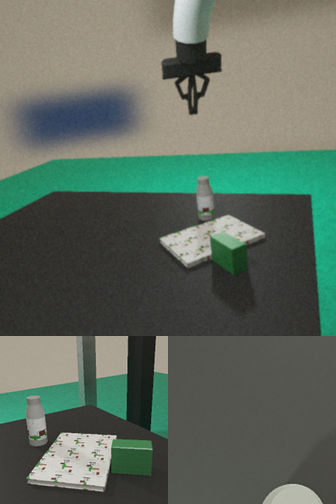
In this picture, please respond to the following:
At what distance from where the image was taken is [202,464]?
40.5 centimetres

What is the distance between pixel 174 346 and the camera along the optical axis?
0.434 meters

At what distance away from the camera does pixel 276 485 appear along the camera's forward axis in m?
0.398

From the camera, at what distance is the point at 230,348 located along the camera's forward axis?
432 mm

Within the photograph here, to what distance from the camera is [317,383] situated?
0.420 meters

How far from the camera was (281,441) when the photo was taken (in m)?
0.408
